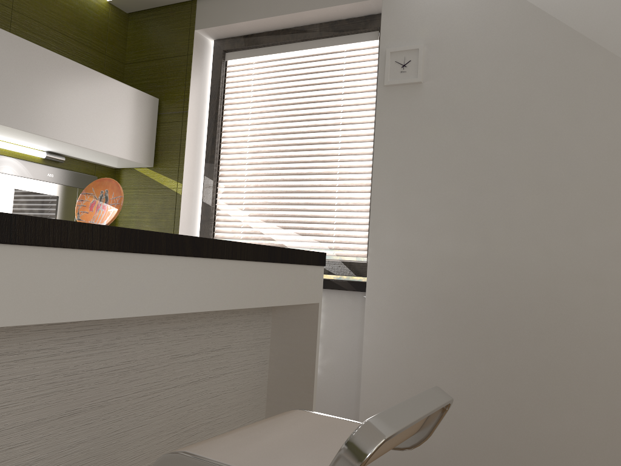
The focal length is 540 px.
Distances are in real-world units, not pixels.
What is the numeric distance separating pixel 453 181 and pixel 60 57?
2040 millimetres

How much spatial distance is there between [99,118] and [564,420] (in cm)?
269

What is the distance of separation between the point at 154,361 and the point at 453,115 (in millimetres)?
1680

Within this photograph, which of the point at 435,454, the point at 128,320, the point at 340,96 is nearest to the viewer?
the point at 128,320

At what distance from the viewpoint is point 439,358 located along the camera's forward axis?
2.38m

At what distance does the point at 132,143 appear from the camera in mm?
3174

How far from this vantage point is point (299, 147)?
12.6 m

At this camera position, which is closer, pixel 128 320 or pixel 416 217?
pixel 128 320

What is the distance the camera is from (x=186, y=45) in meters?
3.32

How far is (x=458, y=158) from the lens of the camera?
2.42 meters

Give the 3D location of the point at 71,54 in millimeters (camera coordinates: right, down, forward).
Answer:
(-1409, -1052, 3168)

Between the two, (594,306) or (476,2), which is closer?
(594,306)

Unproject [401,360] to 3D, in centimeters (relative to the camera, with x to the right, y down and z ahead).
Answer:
(41, 58, 246)

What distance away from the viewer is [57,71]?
2.71m

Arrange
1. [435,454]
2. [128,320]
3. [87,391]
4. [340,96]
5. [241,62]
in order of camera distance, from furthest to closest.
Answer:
1. [340,96]
2. [241,62]
3. [435,454]
4. [128,320]
5. [87,391]

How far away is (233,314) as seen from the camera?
1910mm

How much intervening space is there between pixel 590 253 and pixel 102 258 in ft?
6.14

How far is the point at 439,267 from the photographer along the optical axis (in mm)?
2416

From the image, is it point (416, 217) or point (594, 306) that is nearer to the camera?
point (594, 306)

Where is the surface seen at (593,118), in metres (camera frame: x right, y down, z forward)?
(1.15, -0.47, 2.19)

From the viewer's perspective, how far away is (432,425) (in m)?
1.09

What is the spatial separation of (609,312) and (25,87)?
2.75 metres

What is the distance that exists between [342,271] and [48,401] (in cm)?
185
